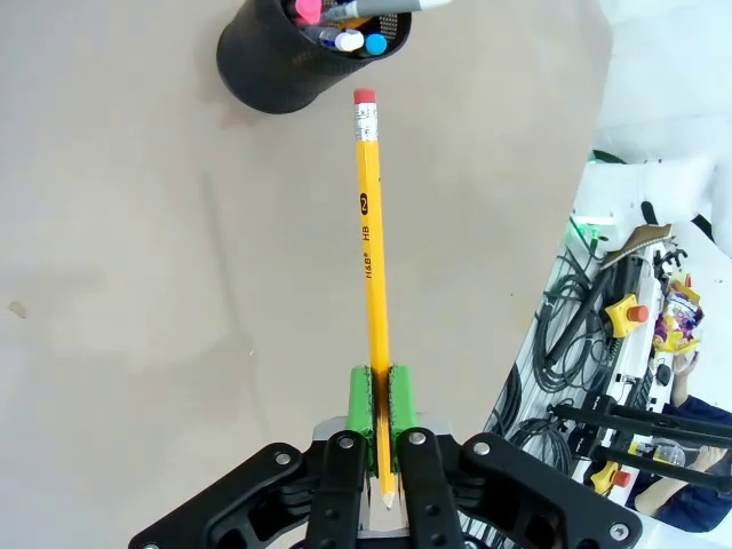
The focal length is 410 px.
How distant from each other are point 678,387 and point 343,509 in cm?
148.5

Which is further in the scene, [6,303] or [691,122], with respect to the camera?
[691,122]

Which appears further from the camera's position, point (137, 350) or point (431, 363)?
point (431, 363)

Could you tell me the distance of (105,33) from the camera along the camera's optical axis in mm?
185

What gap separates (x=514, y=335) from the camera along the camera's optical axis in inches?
16.15

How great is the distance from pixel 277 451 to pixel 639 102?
1854 millimetres

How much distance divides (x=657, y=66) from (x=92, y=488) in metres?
1.859

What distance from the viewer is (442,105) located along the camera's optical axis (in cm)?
33.3

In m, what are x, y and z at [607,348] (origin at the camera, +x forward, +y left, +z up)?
(0.820, -0.551, -0.155)

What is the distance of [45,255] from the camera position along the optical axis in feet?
0.598

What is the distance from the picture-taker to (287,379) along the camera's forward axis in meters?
0.273

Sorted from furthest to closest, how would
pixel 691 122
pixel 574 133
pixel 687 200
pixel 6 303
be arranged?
pixel 691 122 → pixel 687 200 → pixel 574 133 → pixel 6 303

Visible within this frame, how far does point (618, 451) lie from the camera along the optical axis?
2.356 ft

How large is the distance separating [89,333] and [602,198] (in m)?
0.725

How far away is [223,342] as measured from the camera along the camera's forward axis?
24.7 cm

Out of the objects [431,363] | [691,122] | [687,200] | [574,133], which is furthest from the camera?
[691,122]

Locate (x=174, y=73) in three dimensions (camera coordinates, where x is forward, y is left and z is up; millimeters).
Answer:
(214, 117, 126)

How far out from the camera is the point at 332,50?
0.550ft

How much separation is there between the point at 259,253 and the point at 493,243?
22.7 cm

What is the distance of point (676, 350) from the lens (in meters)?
0.808

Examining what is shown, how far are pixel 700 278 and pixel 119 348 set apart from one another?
239.8 cm

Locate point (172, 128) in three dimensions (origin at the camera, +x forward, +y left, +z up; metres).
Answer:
(0.218, 0.115, 0.090)
